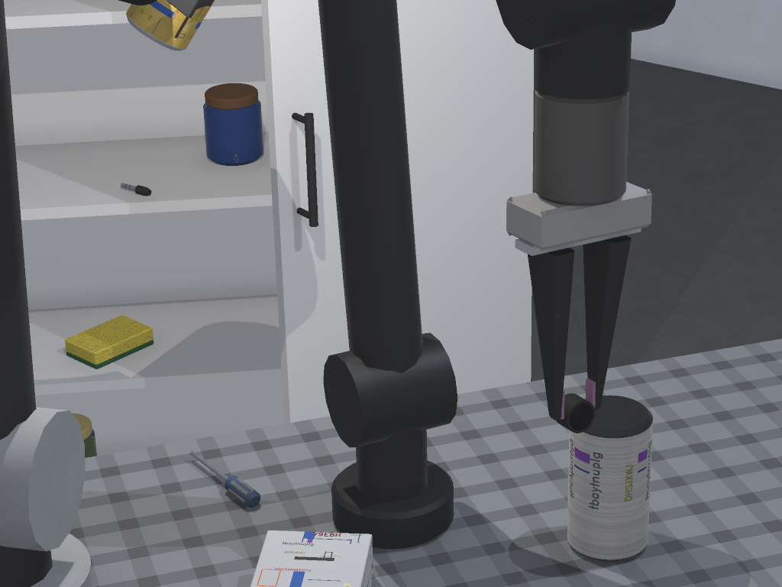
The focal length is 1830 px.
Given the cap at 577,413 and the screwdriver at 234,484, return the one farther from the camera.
screwdriver

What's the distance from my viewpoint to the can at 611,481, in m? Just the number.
1.45

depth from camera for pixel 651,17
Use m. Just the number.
1.11

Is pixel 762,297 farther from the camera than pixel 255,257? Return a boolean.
true

